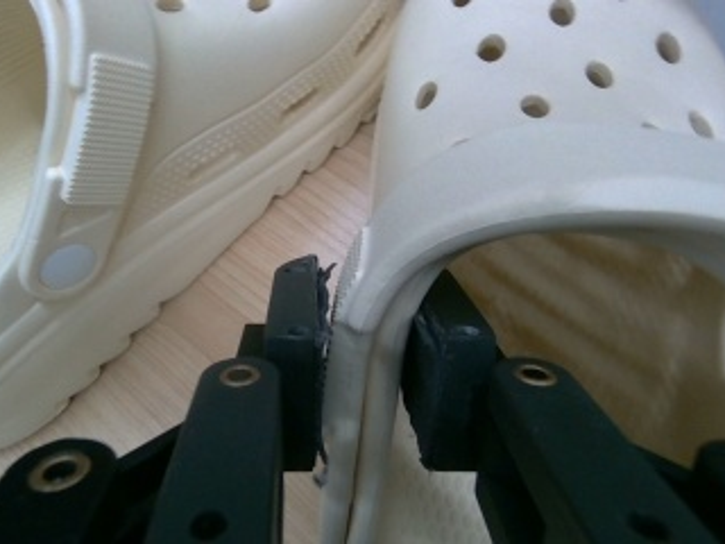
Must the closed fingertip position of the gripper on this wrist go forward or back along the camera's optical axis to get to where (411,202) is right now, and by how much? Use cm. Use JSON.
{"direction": "back", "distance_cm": 3.4}

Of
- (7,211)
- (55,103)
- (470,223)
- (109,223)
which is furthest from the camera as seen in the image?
(7,211)

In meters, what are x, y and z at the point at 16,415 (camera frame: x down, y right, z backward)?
(0.048, -0.116, -0.154)

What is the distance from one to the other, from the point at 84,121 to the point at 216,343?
0.299 ft

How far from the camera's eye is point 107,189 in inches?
4.81

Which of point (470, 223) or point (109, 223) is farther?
point (109, 223)

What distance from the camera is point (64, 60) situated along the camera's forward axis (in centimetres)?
10.4

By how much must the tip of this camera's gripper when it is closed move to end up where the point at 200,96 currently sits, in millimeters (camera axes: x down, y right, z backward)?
(-58, -44, -22)

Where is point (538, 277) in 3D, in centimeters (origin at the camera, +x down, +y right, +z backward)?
(0.2, 5.6, -16.3)

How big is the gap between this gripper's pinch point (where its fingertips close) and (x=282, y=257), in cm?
7.9

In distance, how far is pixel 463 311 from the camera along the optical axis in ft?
0.270

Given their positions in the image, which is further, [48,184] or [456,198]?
[48,184]

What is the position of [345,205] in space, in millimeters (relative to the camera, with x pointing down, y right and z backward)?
(-26, -7, -189)

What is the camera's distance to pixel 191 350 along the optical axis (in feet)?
0.574

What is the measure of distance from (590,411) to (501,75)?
0.072 m

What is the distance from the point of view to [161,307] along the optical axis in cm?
18.2

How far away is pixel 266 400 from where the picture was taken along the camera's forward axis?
6.5 cm

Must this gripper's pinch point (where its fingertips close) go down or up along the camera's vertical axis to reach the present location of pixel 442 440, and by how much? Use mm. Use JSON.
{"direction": "down", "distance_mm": 18}

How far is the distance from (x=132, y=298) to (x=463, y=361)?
4.99 inches

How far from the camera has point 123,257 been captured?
14.7 centimetres

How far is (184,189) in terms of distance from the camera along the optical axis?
152 mm

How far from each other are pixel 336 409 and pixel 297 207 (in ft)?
0.387

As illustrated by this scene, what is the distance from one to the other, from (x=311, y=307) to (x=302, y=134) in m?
0.109

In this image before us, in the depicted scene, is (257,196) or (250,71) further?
(257,196)

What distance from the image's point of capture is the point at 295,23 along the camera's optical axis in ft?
0.483

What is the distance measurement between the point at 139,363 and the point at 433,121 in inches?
5.37

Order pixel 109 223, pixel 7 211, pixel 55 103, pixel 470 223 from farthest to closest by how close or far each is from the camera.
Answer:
pixel 7 211 → pixel 109 223 → pixel 55 103 → pixel 470 223
